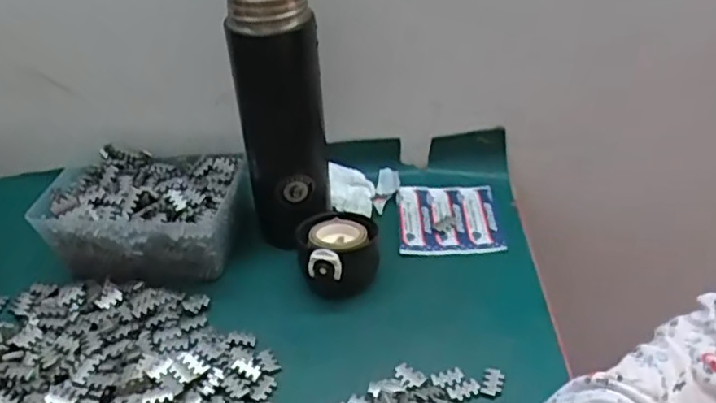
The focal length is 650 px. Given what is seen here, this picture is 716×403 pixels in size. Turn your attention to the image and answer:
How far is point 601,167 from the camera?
0.61 m

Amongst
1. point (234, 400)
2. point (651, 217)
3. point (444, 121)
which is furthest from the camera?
point (651, 217)

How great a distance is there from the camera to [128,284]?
0.51 metres

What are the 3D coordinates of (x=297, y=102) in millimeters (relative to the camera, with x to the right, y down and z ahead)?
(-47, -76, 498)

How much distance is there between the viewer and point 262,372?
434mm

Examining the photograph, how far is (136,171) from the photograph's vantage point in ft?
1.87

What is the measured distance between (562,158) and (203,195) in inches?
13.09

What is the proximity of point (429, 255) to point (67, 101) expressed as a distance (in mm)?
366

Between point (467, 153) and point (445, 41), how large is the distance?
0.482 ft

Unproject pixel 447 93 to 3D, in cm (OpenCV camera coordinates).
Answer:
(7.7, -9.3, 55.4)

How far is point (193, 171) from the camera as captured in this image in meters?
0.57

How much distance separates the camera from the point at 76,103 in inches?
23.88

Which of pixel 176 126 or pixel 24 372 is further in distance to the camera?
pixel 176 126

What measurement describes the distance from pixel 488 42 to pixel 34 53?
399 millimetres

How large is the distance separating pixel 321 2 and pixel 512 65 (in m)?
0.16

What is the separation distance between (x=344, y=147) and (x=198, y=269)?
178mm

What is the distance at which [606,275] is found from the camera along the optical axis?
73.5 centimetres

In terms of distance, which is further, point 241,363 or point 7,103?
point 7,103

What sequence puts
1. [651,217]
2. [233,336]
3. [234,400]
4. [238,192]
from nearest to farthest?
[234,400]
[233,336]
[238,192]
[651,217]

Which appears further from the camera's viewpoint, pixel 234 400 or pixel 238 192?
pixel 238 192

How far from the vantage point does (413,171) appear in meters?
0.60

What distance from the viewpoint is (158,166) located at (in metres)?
0.57

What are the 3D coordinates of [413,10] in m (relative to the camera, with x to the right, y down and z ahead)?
(0.039, -0.133, 0.452)
